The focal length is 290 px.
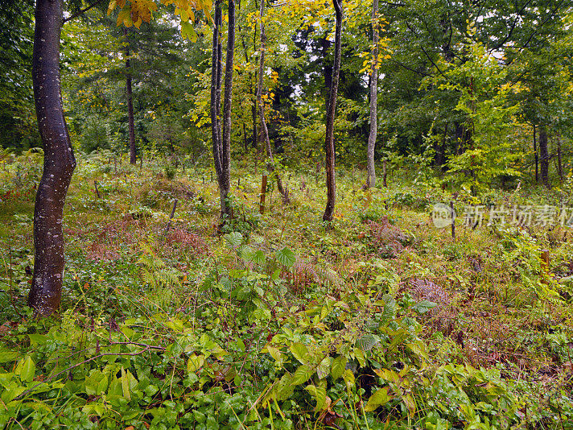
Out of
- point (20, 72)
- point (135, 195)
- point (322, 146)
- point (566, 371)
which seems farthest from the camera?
point (322, 146)

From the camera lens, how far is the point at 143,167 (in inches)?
479

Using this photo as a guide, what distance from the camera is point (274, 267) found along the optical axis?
12.2ft

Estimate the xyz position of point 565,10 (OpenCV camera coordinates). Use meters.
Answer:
(10.22, -7.51, 10.43)

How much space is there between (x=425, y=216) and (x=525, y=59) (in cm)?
845

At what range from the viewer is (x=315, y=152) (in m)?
14.3

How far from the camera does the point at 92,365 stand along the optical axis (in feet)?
6.59

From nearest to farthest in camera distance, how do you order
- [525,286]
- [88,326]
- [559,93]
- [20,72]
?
[88,326]
[525,286]
[20,72]
[559,93]

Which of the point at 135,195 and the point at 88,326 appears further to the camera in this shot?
the point at 135,195

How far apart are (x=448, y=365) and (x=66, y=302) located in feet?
11.6

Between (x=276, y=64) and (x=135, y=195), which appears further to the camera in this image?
(x=276, y=64)

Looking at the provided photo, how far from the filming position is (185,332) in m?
2.11

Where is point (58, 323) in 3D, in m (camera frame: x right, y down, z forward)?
(-1.92, 0.91, 2.43)

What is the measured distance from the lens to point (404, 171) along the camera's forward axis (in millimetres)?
14604

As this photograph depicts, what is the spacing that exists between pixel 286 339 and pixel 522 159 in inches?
719

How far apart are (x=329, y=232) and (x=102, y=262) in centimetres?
399

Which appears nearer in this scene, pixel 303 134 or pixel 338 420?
pixel 338 420

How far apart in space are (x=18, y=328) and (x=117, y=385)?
3.93ft

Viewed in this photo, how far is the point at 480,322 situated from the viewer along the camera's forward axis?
134 inches

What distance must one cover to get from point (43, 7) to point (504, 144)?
334 inches

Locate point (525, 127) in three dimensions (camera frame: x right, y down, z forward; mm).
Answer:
(13198, -4817, 15706)

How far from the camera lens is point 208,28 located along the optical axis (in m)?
6.77

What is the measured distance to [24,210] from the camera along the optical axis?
6.15 metres
